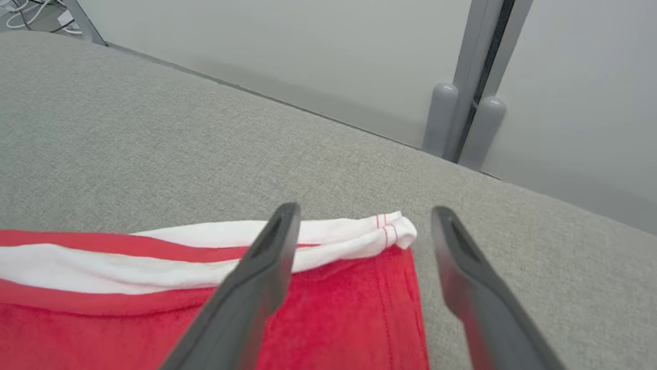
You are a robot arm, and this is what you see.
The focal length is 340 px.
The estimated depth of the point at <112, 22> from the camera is 35.1 inches.
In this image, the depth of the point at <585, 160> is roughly 17.8 inches.
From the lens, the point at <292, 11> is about 21.8 inches away.
